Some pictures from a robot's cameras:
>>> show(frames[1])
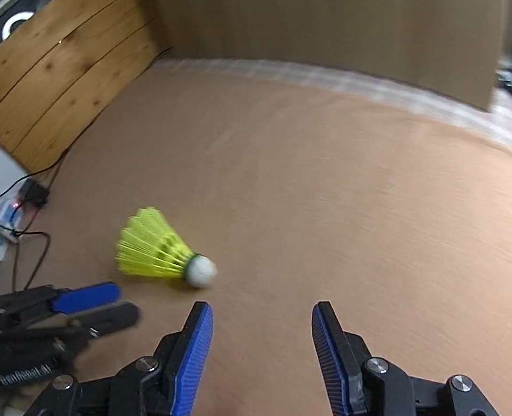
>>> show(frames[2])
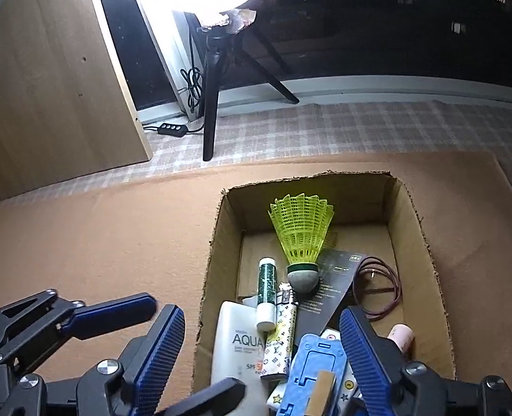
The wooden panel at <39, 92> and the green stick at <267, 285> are 0.512 metres apart.
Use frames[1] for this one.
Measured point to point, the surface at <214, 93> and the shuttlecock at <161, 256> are 0.250 metres apart.
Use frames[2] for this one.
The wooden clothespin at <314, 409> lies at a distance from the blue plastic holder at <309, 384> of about 0.024 metres.
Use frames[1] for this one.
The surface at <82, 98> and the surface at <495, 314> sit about 0.675 metres from each other.
